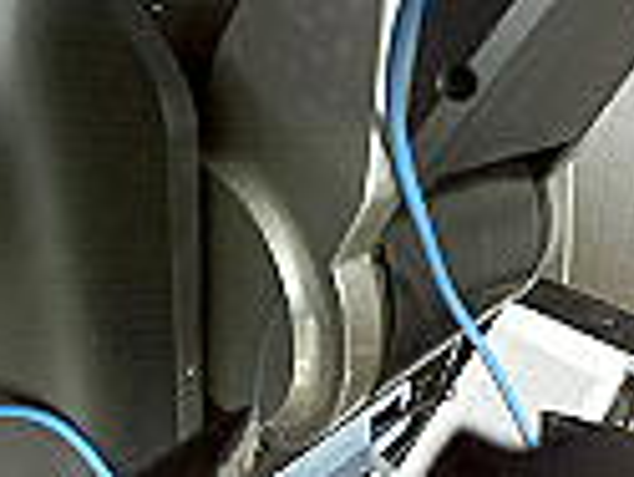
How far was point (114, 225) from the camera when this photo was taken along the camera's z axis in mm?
150

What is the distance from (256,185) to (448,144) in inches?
2.21

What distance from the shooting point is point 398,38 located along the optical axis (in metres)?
0.09

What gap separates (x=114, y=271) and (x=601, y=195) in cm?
134.3

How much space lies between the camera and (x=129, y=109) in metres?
0.14

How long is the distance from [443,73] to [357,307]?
0.215 feet

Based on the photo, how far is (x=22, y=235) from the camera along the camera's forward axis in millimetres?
147

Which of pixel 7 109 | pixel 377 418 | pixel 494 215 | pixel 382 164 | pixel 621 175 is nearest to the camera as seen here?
pixel 382 164

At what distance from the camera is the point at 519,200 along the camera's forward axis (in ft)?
0.66

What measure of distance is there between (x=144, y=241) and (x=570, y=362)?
0.80 metres

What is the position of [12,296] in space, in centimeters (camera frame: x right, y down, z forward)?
(-10.2, 2.0, 15.0)

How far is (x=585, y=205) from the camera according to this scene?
128.0 cm

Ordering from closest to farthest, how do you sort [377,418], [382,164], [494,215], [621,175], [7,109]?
[382,164] < [7,109] < [494,215] < [377,418] < [621,175]

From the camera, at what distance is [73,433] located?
0.17m

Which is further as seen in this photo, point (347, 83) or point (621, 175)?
point (621, 175)

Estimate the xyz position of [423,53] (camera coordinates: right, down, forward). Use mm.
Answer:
(26, -45, 112)

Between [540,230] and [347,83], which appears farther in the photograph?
[540,230]

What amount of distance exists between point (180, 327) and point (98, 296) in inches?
1.27

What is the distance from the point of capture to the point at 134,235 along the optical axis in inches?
5.87

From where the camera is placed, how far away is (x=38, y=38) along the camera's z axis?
0.14m

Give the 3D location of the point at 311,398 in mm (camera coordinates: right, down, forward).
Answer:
(-2, 51, 143)

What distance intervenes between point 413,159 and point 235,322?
81mm

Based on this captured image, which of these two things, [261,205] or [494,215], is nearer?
[261,205]
